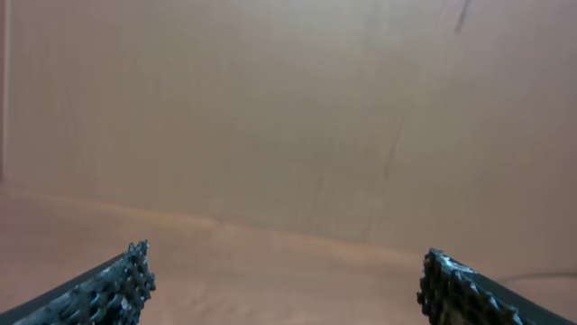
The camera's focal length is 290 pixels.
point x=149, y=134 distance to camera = 62.3 centimetres
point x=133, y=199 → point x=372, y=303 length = 54.2 centimetres
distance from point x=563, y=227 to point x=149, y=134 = 106.3 centimetres
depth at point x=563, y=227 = 77.1 centimetres
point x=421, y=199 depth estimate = 71.4 centimetres
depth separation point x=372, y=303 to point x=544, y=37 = 11.9 centimetres
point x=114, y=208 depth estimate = 61.8 centimetres
